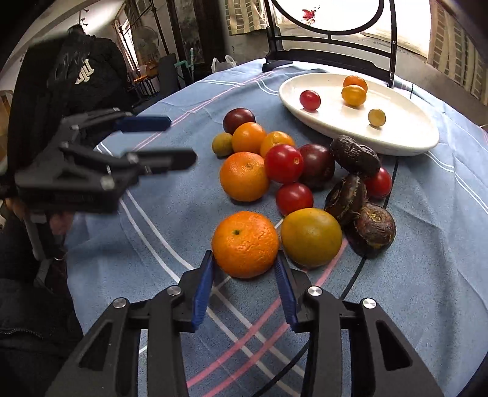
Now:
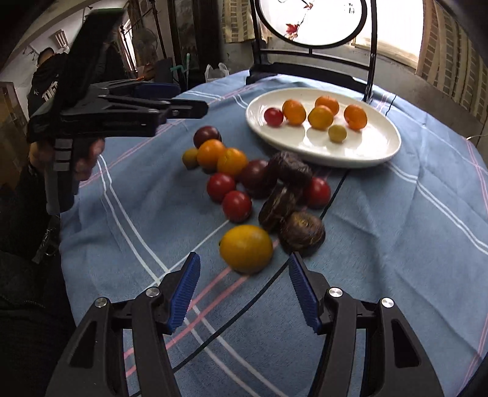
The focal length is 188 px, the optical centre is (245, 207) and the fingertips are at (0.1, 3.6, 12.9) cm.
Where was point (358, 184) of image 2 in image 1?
[410, 173]
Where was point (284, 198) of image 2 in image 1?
[359, 190]
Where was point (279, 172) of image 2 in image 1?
[348, 158]
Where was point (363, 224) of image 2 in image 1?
[424, 216]
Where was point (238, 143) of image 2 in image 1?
[275, 128]
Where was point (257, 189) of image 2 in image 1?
[314, 180]
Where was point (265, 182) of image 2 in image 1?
[324, 171]
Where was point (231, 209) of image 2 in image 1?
[290, 204]
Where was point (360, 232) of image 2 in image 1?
[423, 225]
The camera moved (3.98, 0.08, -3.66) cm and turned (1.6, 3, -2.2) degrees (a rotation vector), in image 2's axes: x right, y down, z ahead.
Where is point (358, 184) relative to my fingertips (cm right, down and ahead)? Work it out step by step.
Match in image 1: (410, 173)
Lens distortion: too large to triangulate
Estimated depth ≈ 18.8 cm
Right of the camera ≈ 13.1 cm
Down from the camera ≈ -2.7 cm
Offset = (right, down, depth) − fingertips = (13.1, -2.7, 18.8) − (0.1, 3.6, 12.9) = (13.0, -6.3, 5.9) cm
Would the fingertips close on that exact spot? no
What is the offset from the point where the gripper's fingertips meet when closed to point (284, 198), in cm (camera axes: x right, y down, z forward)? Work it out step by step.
Match in image 1: (359, 190)
Lens distortion: too large to triangulate
Estimated depth ≈ 15.0 cm
Right of the camera = (x − centre x) × depth / focal length = (284 − 245) × 15.0 / 188 = 3.1 cm
Down from the camera = (y − centre y) × depth / focal length = (198 − 207) × 15.0 / 188 = -0.7 cm
Offset = (right, down, depth) − fingertips = (3.1, -0.7, 15.0) − (0.1, 3.6, 12.9) = (3.0, -4.3, 2.1) cm
Would the fingertips close on that exact spot? no
